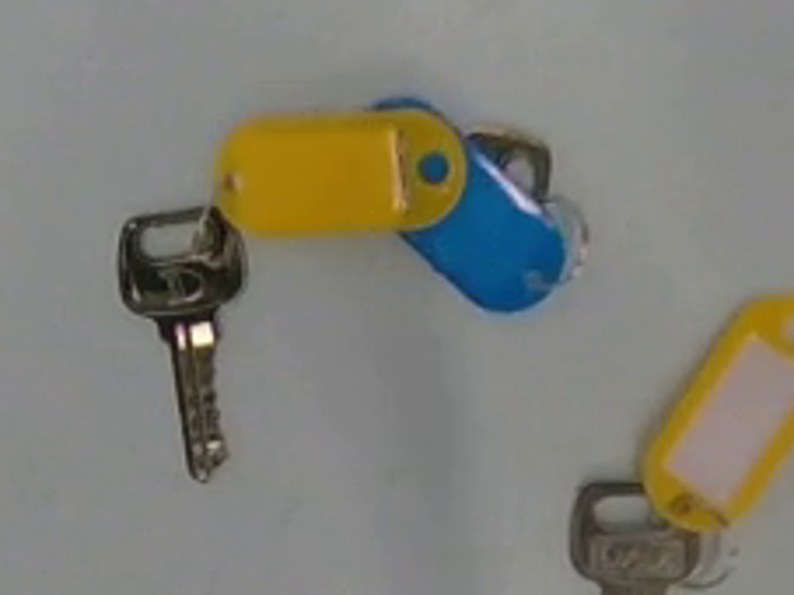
[request] If the yellow-tagged key located at (341,173) and the blue tag located at (487,246) are sorted by x with reverse=True, which ends up last, the yellow-tagged key located at (341,173) or the blue tag located at (487,246)?
Options: the blue tag | the yellow-tagged key
[reply] the yellow-tagged key
[request] If this photo were flipped vertically, top to bottom, would the blue tag located at (487,246) be on the right or left side of the yellow-tagged key located at (341,173)?
Options: right | left
[reply] right
